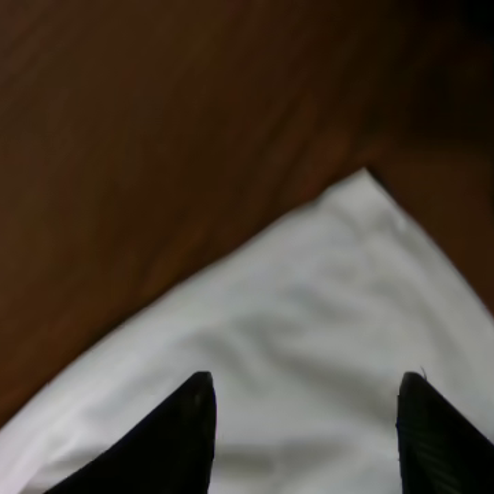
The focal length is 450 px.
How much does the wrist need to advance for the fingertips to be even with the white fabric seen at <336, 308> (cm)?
13.3 cm
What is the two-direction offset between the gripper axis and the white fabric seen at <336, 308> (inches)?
right by 0.6 in, down by 2.3 in
